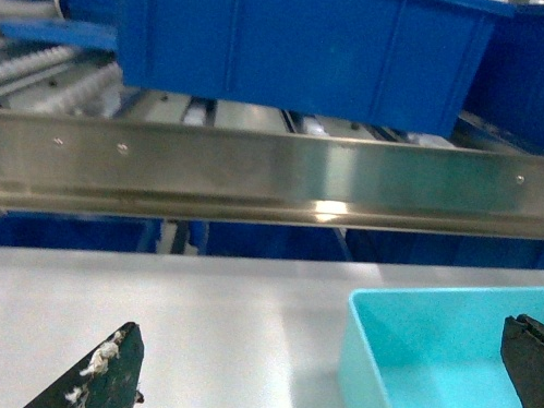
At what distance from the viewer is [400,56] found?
1.791 ft

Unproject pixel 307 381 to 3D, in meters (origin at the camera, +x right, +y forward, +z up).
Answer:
(0.033, 0.391, -0.162)

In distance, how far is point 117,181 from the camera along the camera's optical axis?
1.419 ft

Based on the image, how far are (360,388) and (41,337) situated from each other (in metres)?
0.296

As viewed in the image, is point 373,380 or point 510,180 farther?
point 510,180

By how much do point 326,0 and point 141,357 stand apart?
0.499 m

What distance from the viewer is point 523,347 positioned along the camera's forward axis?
9.0 centimetres

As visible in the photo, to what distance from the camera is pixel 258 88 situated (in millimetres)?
562

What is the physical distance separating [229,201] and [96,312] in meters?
0.175

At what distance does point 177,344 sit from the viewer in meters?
0.416

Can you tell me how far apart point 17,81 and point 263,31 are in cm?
43.0

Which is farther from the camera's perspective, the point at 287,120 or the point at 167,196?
the point at 287,120

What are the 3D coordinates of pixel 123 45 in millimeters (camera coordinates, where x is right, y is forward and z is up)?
(-170, 528, 182)

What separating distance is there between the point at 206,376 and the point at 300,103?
0.352m

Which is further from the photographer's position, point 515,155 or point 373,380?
point 515,155

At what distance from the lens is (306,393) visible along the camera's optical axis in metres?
0.381

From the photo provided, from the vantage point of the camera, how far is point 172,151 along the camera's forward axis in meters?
0.422

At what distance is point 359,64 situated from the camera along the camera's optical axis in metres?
0.549

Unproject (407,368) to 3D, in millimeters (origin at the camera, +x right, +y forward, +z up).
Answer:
(130, 410, -159)

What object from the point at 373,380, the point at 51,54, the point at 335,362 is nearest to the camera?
the point at 373,380

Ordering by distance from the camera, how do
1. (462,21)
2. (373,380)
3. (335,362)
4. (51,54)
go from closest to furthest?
(373,380) < (335,362) < (462,21) < (51,54)

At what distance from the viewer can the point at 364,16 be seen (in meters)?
0.520

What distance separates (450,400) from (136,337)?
381 mm
